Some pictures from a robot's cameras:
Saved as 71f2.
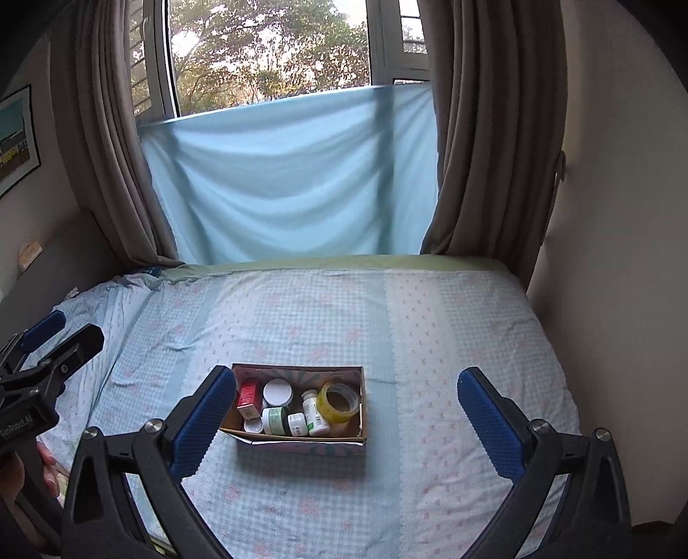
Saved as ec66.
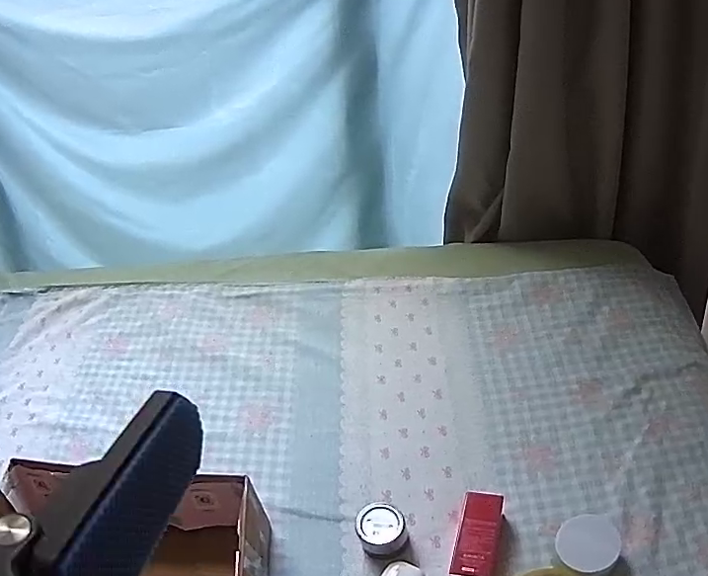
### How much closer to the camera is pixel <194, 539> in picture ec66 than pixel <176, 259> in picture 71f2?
51.7cm

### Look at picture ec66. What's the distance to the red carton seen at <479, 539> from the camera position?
Around 56.2cm

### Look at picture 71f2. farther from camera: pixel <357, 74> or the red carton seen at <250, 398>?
Pixel <357, 74>

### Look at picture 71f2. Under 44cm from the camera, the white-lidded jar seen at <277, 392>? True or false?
False

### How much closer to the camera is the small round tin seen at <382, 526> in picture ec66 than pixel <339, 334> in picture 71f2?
12.7cm

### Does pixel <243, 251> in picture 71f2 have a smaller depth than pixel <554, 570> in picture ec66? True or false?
False

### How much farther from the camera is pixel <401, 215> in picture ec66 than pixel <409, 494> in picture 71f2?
81.3cm

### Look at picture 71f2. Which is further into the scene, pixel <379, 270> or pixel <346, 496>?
Pixel <379, 270>

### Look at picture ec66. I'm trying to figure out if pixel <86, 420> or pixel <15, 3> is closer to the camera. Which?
Pixel <86, 420>

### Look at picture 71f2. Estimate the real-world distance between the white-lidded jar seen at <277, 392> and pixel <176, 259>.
Around 100.8cm

